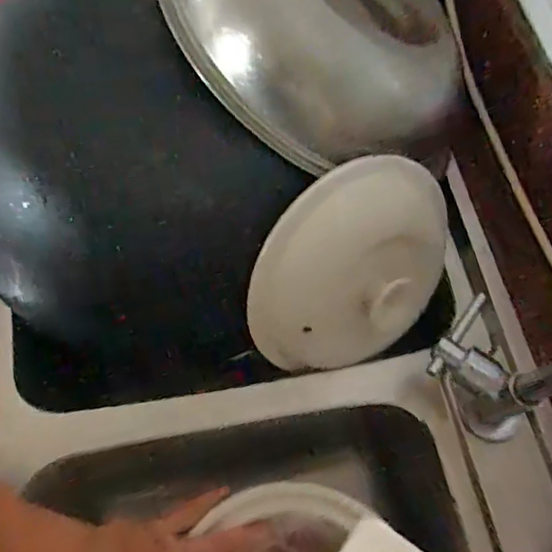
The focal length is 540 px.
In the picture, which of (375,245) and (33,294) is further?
(33,294)

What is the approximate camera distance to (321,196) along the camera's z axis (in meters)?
0.350

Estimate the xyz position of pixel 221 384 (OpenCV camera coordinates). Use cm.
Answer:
(-4.1, 8.3, 41.6)

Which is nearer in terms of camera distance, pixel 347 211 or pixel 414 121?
pixel 347 211

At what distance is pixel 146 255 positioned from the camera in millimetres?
426

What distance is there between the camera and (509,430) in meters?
0.391

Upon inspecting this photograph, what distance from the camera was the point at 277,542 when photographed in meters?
0.429

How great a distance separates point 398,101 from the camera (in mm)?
392

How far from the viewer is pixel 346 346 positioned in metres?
0.403

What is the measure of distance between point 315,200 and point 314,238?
0.025m

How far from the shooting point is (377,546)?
0.157m

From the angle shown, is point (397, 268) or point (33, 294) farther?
point (33, 294)

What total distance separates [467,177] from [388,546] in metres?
0.389

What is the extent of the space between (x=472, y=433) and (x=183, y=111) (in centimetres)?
30.9

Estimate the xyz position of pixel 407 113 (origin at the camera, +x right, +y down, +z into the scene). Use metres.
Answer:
(0.097, -0.120, 0.401)

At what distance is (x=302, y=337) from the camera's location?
0.396 meters

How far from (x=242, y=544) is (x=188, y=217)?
25.8 centimetres

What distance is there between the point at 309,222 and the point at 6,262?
0.244m

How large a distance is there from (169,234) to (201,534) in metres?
0.235

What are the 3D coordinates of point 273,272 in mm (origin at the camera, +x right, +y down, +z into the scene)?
(-2, -2, 368)

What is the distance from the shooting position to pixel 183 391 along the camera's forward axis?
415 mm
